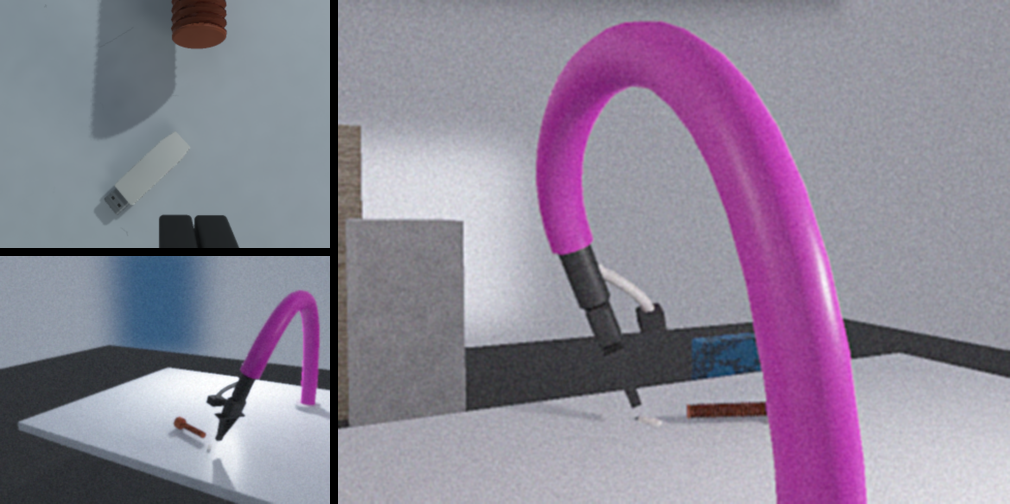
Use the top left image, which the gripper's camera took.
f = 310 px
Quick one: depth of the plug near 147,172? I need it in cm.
11.7 centimeters
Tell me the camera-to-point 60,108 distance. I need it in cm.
13.0 centimeters
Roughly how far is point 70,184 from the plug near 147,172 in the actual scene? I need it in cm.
3.3 centimeters
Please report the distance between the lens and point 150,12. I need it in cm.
13.2 centimeters
